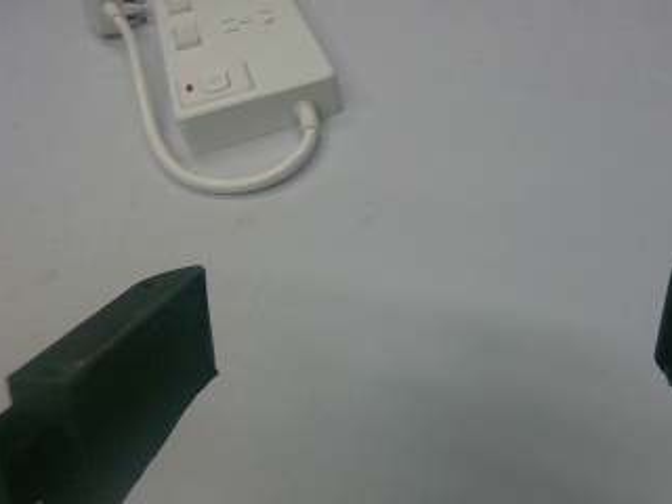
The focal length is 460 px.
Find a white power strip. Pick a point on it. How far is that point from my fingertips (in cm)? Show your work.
Where the fingertips would meet: pixel (425, 278), depth ≈ 11.2 cm
White power strip: pixel (246, 64), depth ≈ 25.0 cm
Ahead = object depth − fingertip depth = 25.0 − 11.2 = 13.8 cm
Right of the fingertips ≈ -8.7 cm
Down from the fingertips ≈ -10.9 cm
Distance = √(ahead² + right² + down²) = √(13.8² + (-8.7)² + (-10.9)²) = 19.6 cm
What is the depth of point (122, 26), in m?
0.29
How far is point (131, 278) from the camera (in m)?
0.20
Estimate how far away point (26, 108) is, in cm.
27.9
